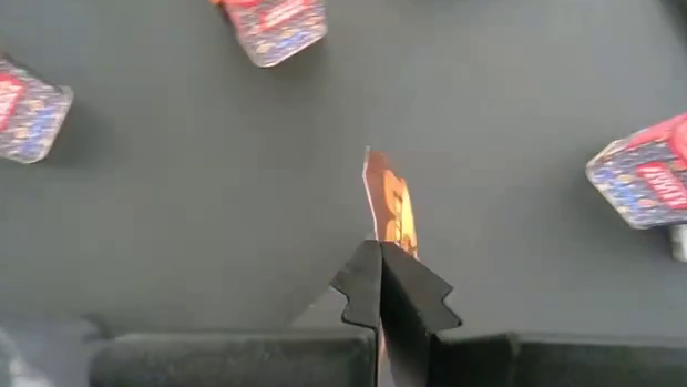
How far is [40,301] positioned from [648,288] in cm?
45.3

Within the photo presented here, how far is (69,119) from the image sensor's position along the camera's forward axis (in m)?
0.289

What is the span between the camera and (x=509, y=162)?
287 millimetres

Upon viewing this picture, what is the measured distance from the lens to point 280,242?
10.74 inches

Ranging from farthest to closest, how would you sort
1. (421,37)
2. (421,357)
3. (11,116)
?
(421,37)
(11,116)
(421,357)

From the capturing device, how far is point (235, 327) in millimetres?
261

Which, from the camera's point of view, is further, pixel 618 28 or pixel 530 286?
pixel 618 28

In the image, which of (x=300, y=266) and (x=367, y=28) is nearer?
(x=300, y=266)

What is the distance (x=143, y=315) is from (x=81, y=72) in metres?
0.205

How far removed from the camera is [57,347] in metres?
0.254

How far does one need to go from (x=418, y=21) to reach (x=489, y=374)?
1.062 ft

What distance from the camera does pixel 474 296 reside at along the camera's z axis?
0.267m

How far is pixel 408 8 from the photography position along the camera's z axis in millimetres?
312

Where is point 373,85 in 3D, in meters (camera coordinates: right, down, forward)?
(0.025, -0.089, 0.298)

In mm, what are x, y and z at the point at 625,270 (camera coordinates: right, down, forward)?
(216, 59, 271)

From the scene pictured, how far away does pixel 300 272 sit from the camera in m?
0.269

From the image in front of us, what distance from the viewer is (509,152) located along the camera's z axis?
288 mm

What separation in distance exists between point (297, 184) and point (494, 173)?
0.156 metres

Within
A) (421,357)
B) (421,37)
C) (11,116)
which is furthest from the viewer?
(421,37)

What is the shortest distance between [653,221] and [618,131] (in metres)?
0.078

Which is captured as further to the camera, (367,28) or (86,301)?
(367,28)

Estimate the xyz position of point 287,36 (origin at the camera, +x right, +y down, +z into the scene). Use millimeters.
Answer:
(-44, -122, 279)

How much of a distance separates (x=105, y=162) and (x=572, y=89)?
15.21 inches
